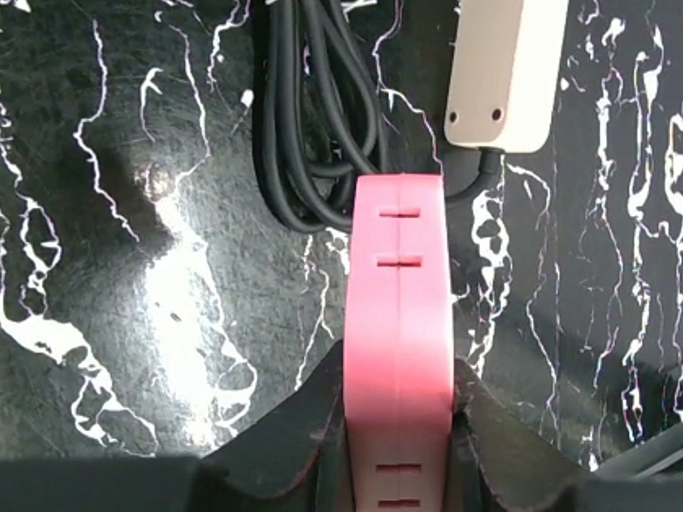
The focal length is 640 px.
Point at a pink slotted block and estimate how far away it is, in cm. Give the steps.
Location: (399, 353)
Endpoints: (345, 355), (452, 355)
Span in the image = 452 - 345 = 107 px
Real span ≈ 1.8 cm
Distance from the camera = focal length · real span / span in the image = 640 · 1.8 / 107 = 10.8 cm
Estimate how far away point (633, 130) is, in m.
0.404
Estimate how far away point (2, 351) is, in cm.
22.9
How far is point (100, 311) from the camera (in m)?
0.246
